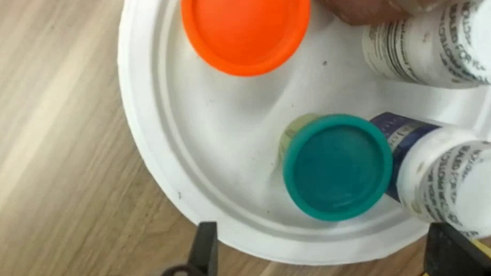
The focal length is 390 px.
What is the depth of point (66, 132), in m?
0.215
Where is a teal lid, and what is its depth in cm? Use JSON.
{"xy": [339, 154], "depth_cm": 18.2}
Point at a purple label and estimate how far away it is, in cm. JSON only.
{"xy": [403, 129], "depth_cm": 18.9}
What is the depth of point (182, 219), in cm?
23.8
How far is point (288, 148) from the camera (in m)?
0.178
